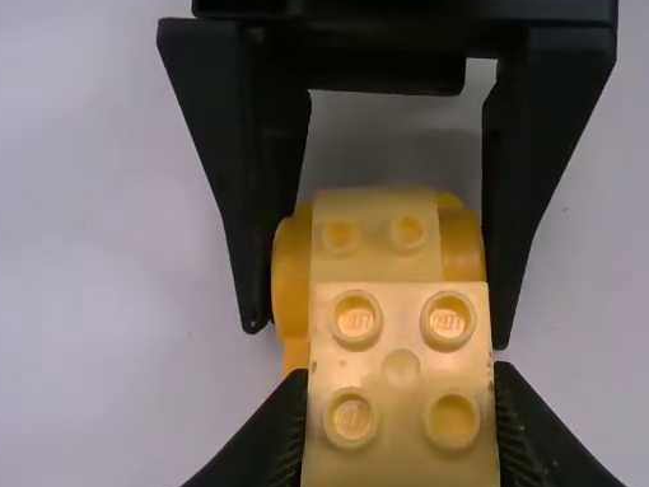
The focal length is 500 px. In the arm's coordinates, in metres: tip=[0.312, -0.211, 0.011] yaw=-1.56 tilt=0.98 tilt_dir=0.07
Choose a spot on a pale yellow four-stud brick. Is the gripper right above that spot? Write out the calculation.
Pale yellow four-stud brick: pixel (402, 439)
Where the gripper would land: (401, 394)
Gap right in the image ≈ 0.001 m
Gap up in the image ≈ -0.009 m
Image right, in the arm's axes = (cos(yaw), sin(yaw)) = (cos(-1.56), sin(-1.56)) = (0.011, -1.000)
Image up, in the arm's axes = (-sin(yaw), cos(yaw)) = (1.000, 0.011)
Move = gap right × image right + gap up × image up = 0.001 × (0.011, -1.000) + (-0.009) × (1.000, 0.011) = (-0.009, -0.001) m
New position = tip + move = (0.312, -0.211) + (-0.009, -0.001) = (0.303, -0.212) m
Distance to move = √((-0.009)² + (-0.001)²) = 0.009 m
Lined up (within 0.02 m)? 0.009 < 0.02, so yes
